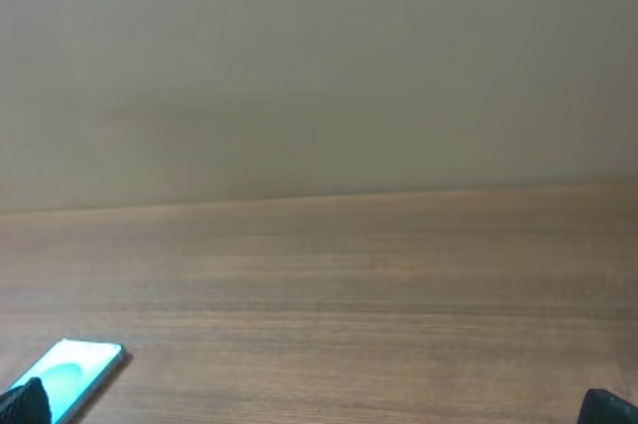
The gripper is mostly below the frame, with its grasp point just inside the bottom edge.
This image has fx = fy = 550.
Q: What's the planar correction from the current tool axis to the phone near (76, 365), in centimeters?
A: The in-plane displacement from the gripper axis to the phone near (76, 365) amounts to 18.2cm left and 20.7cm down.
